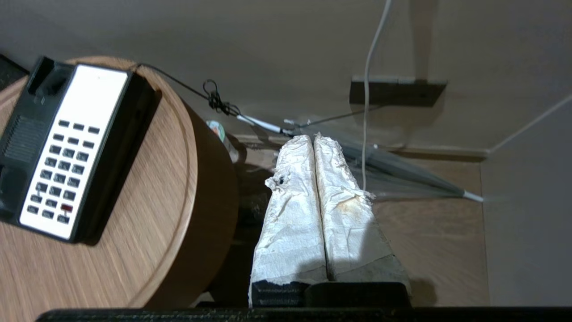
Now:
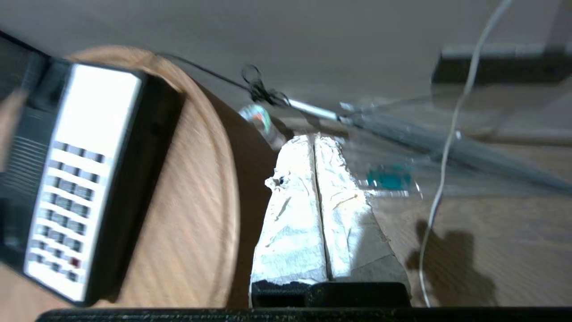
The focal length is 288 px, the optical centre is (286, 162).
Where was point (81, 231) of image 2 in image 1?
[75, 185]
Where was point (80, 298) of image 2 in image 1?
[69, 236]
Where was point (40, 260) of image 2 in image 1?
[35, 211]
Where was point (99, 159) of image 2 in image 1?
[95, 131]
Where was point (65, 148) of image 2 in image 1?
[66, 124]
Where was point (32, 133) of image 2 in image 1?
[34, 114]
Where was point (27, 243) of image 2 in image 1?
[25, 198]
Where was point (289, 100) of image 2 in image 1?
[242, 114]
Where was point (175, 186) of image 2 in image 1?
[150, 157]
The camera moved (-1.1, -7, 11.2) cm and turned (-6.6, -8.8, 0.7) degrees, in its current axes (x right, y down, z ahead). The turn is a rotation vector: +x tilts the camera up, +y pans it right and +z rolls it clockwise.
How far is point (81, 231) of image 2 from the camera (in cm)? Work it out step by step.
Same point in image 1: (75, 185)
Lens distortion: small
Corrected for the turn = (75, 185) rotated by (6.6, 8.8, -0.7) degrees = (137, 153)
Shift in y = 153 - 231 = -78 px
Pixels from centre = 153 - 162 = -9 px
Depth = (focal length * move down - pixels from centre * move ahead) / shift = (288 * (-7) - (-9) * 11.2) / (-78) = (-2016 - (-100.8)) / (-78) = -1915.2 / (-78) = 24.6 cm
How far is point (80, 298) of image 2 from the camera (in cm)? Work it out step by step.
Same point in image 1: (69, 236)
Lens distortion: small
Corrected for the turn = (69, 236) rotated by (6.6, 8.8, -0.7) degrees = (136, 198)
Shift in y = 198 - 298 = -100 px
Pixels from centre = 198 - 162 = 36 px
Depth = (focal length * move down - pixels from centre * move ahead) / shift = (288 * (-7) - 36 * 11.2) / (-100) = (-2016 - 403.2) / (-100) = -2419.2 / (-100) = 24.2 cm
